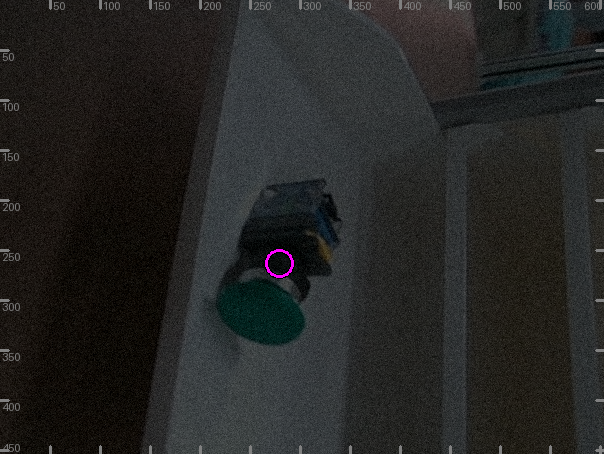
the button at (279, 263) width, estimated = 4.3 cm
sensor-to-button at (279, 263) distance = 26.4 cm
